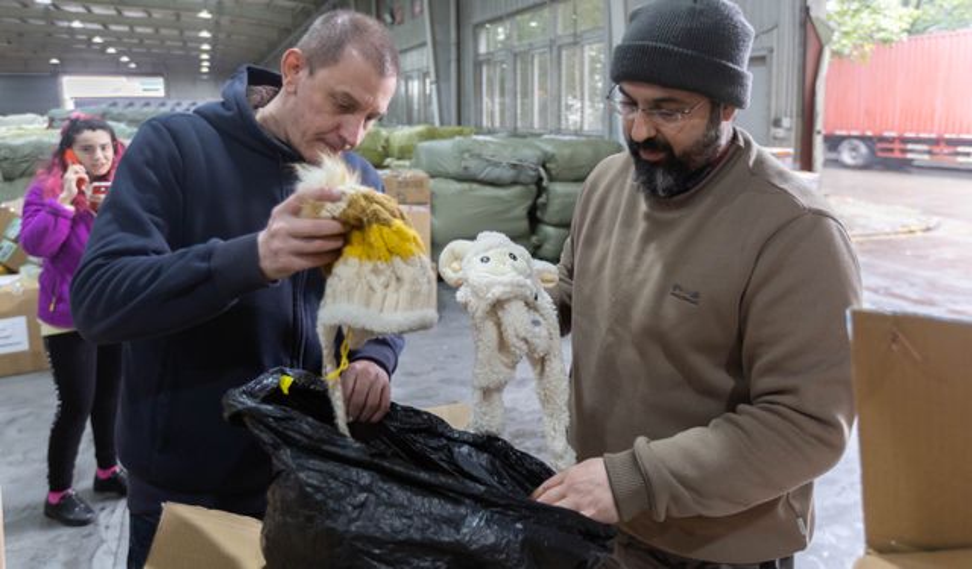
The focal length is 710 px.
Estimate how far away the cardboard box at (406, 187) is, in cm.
541.4
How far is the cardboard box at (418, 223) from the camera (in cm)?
513.7
